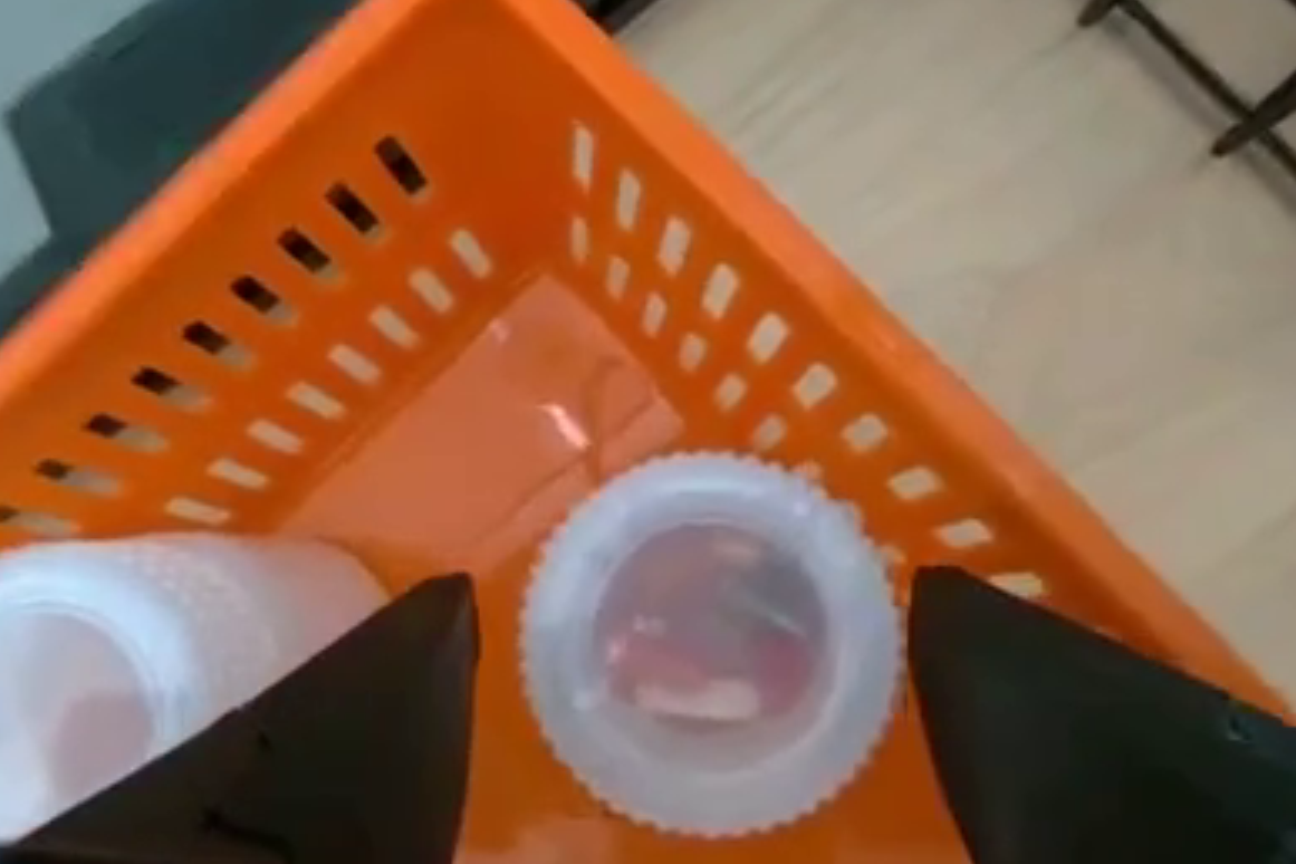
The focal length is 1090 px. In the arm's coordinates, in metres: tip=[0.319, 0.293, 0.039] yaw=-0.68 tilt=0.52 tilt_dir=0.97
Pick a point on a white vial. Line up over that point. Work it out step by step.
White vial: at (708, 637)
Going straight down, the gripper lands at: (695, 604)
Offset right in the picture ~ 0.001 m
Offset up in the picture ~ -0.003 m
Picture right, in the arm's axes = (cos(yaw), sin(yaw)) = (cos(-0.68), sin(-0.68)) = (0.778, -0.629)
Picture up, in the arm's axes = (-sin(yaw), cos(yaw)) = (0.629, 0.778)
Move = offset right * picture right + offset up * picture up = 0.001 * (0.778, -0.629) + (-0.003) * (0.629, 0.778) = (-0.001, -0.003) m
New position = tip + move = (0.319, 0.293) + (-0.001, -0.003) = (0.318, 0.290) m
Distance to move = sqrt((-0.001)**2 + (-0.003)**2) = 0.003 m
Lined up before the move (within 0.02 m)? 0.003 < 0.02, so yes
